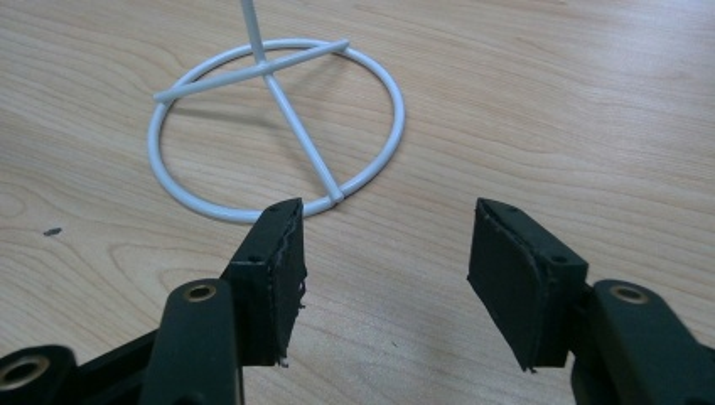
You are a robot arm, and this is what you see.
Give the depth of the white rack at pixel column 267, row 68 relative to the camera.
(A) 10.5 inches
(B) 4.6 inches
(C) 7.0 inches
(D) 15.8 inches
(C)
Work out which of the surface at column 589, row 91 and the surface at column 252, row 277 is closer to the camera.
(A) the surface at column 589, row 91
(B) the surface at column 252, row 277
(B)
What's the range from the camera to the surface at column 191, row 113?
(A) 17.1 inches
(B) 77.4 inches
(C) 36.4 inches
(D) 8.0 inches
(D)
